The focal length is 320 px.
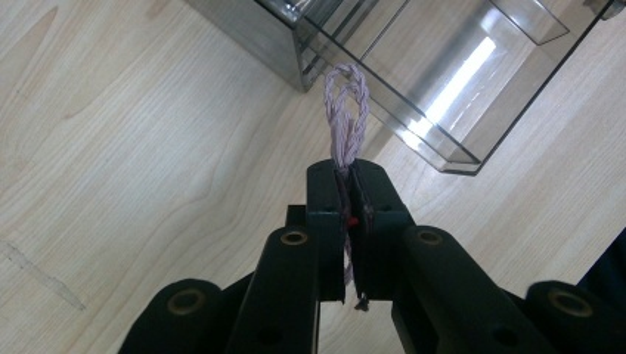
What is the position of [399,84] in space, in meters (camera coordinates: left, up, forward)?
(-0.059, 0.064, 0.219)

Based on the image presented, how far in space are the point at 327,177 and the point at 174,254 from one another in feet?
0.561

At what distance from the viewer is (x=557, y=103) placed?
0.721ft

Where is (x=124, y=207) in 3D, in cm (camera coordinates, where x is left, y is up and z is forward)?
(13.1, -2.1, 22.2)

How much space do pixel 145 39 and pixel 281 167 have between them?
0.420 feet

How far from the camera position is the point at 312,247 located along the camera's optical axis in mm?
71

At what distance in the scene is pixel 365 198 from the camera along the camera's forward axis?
8.7 centimetres

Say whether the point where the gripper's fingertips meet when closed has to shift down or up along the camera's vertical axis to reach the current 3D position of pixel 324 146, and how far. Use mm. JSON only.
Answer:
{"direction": "up", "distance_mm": 29}

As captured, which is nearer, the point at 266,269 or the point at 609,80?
the point at 266,269

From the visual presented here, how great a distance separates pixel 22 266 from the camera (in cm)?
22.3

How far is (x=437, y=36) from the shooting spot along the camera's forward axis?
21.8 cm

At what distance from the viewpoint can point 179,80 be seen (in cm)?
21.9

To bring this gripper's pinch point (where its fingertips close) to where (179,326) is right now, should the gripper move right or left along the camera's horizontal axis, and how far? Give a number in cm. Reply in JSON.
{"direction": "left", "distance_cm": 3.2}

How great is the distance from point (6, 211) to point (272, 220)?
185 millimetres

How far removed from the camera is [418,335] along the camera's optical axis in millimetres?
68

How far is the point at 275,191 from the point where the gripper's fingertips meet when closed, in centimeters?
11.4

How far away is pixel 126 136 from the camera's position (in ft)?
0.723

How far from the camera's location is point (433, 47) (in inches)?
8.60

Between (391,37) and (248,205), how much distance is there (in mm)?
152

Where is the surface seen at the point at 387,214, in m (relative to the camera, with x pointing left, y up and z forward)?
(-0.019, -0.009, 0.080)

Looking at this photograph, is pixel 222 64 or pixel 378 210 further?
pixel 222 64

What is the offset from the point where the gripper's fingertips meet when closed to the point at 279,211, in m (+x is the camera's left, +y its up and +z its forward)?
(0.033, -0.016, 0.109)

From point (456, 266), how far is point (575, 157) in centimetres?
22.1

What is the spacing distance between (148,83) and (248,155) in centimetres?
8.5
